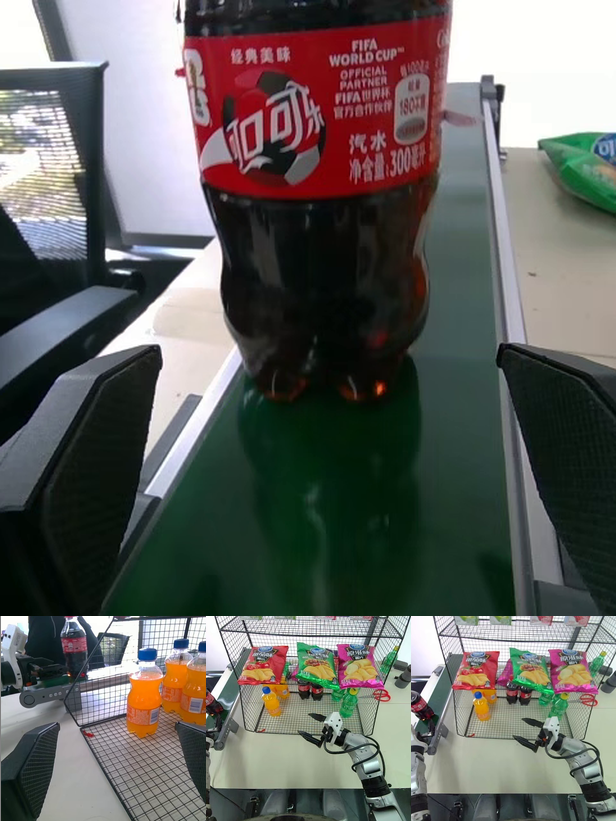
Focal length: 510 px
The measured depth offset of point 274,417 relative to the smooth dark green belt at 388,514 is 2.8 cm.
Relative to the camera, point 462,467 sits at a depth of 12.8 cm.
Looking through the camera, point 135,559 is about 11.1 cm away.
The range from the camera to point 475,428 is 13.8 cm.
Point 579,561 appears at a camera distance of 7.7 cm.
